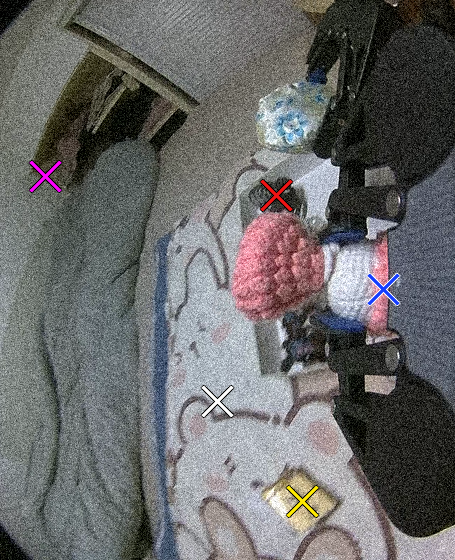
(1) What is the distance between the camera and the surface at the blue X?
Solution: 10.2 cm
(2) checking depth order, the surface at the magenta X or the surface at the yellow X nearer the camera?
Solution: the surface at the yellow X
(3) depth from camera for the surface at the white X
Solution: 38.3 cm
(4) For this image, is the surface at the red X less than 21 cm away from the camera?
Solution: no
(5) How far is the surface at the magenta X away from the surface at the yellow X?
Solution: 174.3 cm
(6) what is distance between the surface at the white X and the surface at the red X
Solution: 33.6 cm
